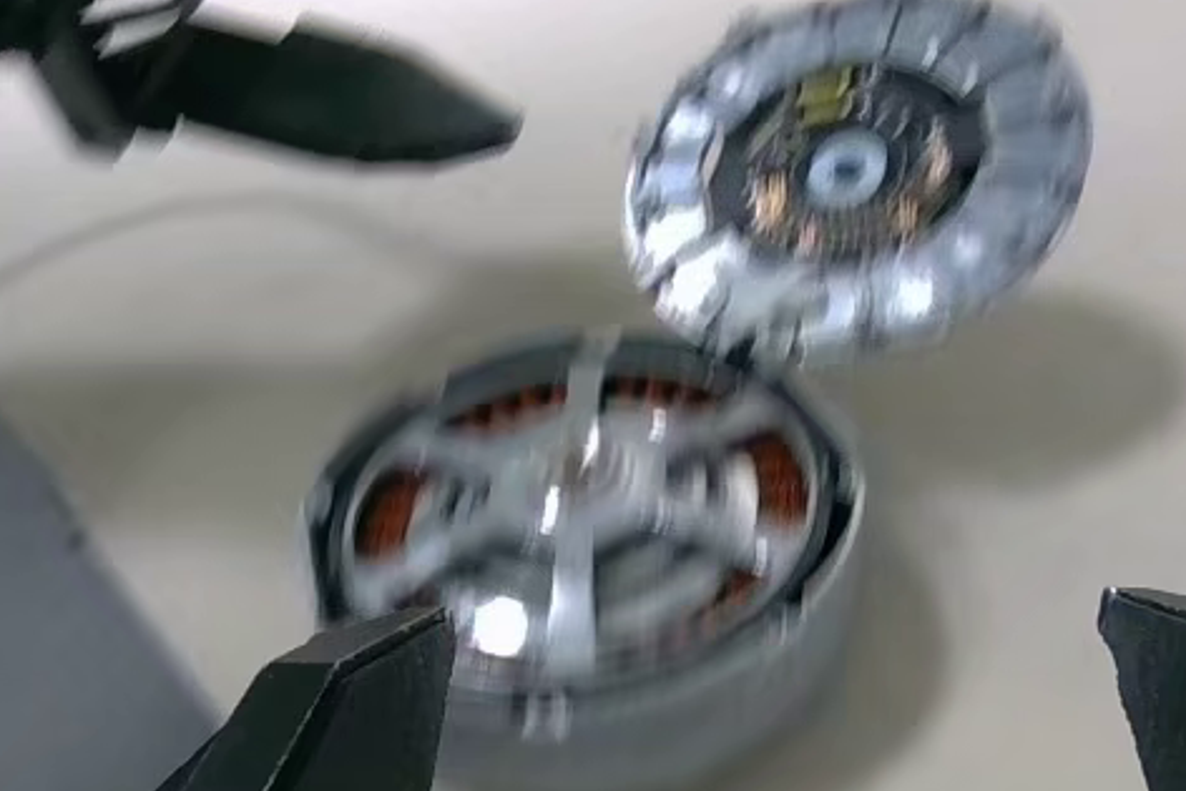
Question: Is the lid located at [868, 166]'s width under 2 in? (Y/N)
Answer: N

Question: Of the lid located at [868, 166] and the round silvery-grey metal motor housing located at [629, 513], which sits deeper in the scene?
Answer: lid

